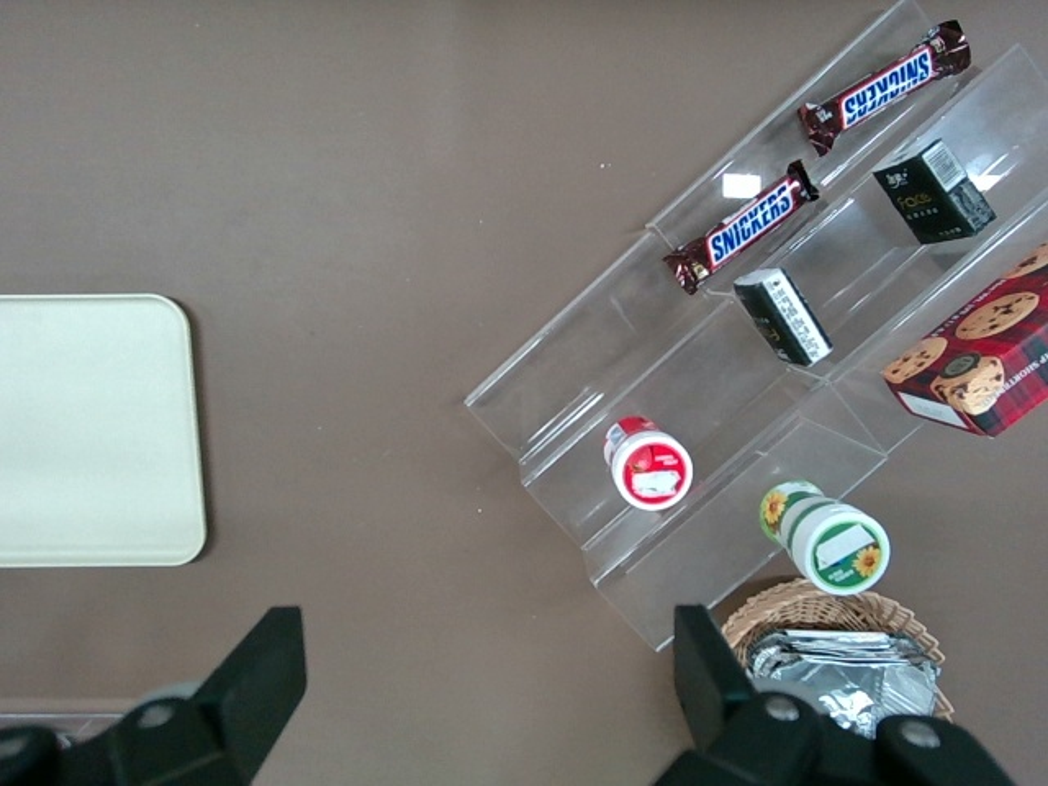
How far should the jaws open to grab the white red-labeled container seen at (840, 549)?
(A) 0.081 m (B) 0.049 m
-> (B)
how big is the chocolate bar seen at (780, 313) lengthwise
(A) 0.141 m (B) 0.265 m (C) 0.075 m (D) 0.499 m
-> (C)
